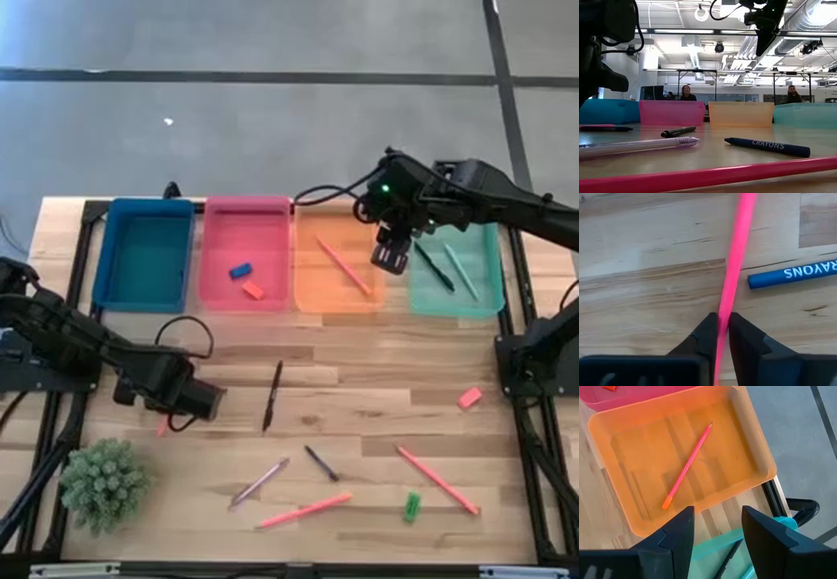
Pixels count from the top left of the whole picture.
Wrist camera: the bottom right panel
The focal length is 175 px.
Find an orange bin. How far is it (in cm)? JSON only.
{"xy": [636, 450], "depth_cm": 31.4}
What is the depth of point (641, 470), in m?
0.314
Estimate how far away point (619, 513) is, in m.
0.301
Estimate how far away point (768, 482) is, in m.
0.362
